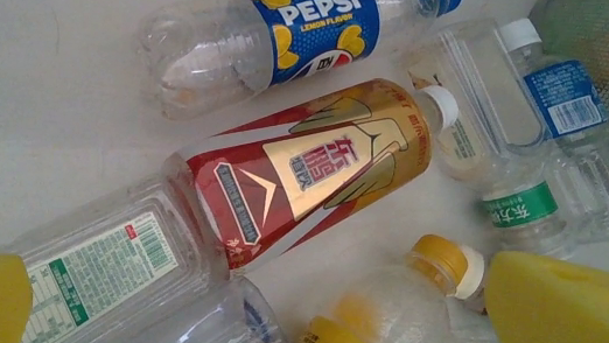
If y grows downward from the top of the photo, does the green-printed label located at x=527, y=205 have a smaller y than the blue Pepsi label located at x=323, y=23?
no
Swinging the camera to the right, is the green-printed label located at x=527, y=205 lost from view later or earlier than the middle of the current shot?
later
With focus locked on the white-and-green printed label located at x=82, y=284, does the green-printed label located at x=527, y=205 sit in front of the focus or behind the focus?
behind the focus
If you number the objects in this photo along a horizontal line so that the green-printed label located at x=527, y=205 gets a smaller number than the blue Pepsi label located at x=323, y=23, do you start counting from the right or left?
right
If the white-and-green printed label located at x=82, y=284 were slid straight up to the top edge of the photo, would it still be in the left half?
yes
If x-coordinates increased from the right edge toward the left edge, would the white-and-green printed label located at x=82, y=284 have a higher x-coordinate than the blue Pepsi label located at x=323, y=23?
yes
